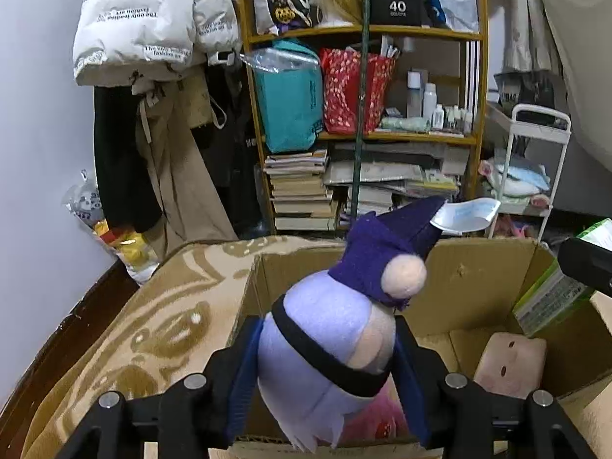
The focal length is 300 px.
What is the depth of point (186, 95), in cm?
77.6
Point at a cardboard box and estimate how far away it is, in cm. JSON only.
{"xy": [470, 293], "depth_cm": 25.1}
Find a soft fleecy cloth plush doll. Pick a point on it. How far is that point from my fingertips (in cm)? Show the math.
Where the fingertips would meet: pixel (324, 324), depth ~ 13.1 cm
Soft fleecy cloth plush doll: pixel (335, 315), depth ~ 9.1 cm
Forward = object depth - fingertip depth = 9.1 - 13.1 = -4.0 cm
Right of the fingertips ~ 0.4 cm
Down from the fingertips ~ -1.3 cm
Distance = sqrt(forward**2 + right**2 + down**2) = sqrt((-4.0)**2 + 0.4**2 + (-1.3)**2) = 4.2 cm
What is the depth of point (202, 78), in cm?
78.6
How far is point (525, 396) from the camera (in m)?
0.158
